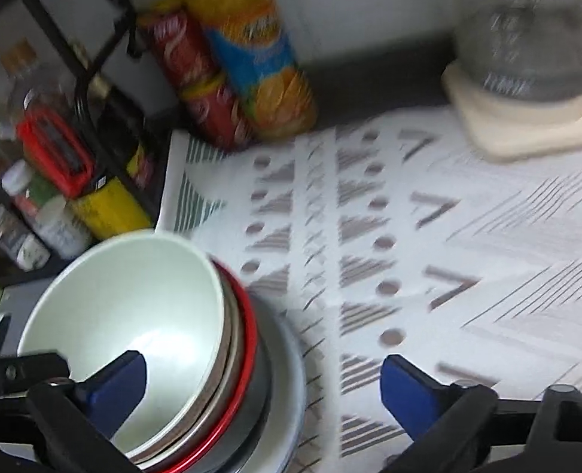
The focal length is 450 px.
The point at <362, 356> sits 12.5 in from the camera.
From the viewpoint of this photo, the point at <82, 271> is 11.1 in away.
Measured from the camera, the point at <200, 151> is 19.6 in away.
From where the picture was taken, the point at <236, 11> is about 15.4 in away.
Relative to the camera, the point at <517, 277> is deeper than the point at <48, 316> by 1.7 in.
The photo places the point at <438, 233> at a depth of 14.4 in.
